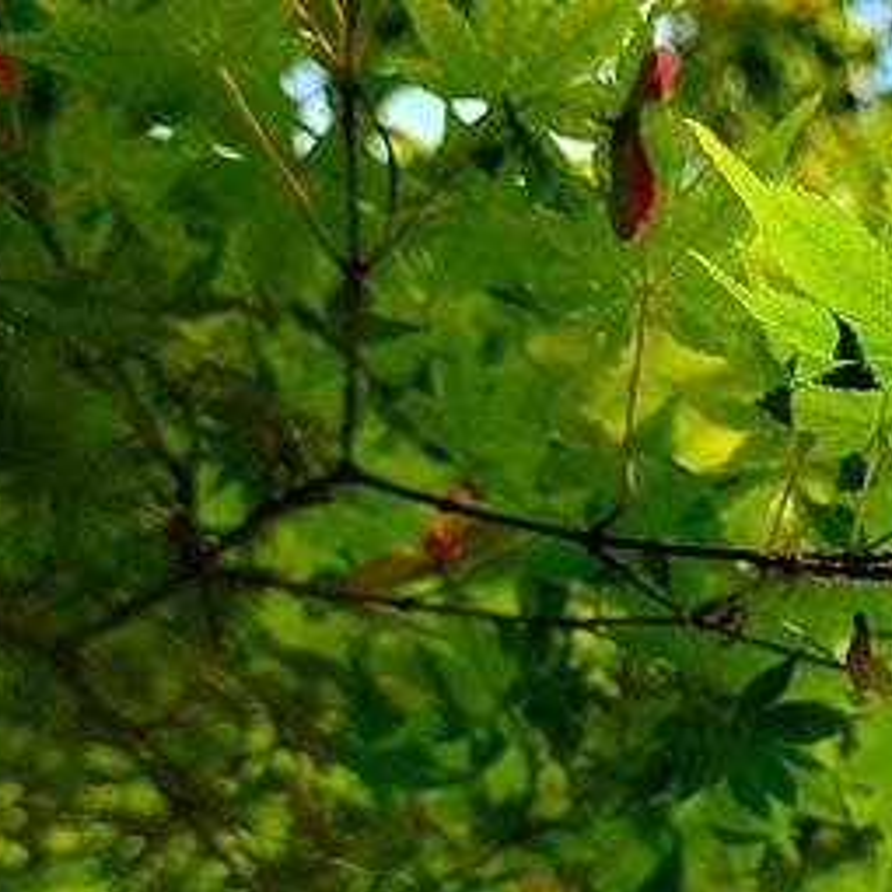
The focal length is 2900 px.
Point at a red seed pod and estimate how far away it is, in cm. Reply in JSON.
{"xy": [631, 180], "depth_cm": 41.4}
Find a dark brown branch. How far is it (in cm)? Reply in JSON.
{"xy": [498, 613], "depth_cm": 48.9}
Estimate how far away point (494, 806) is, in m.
0.595
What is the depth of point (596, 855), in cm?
58.4
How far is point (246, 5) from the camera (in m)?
0.413
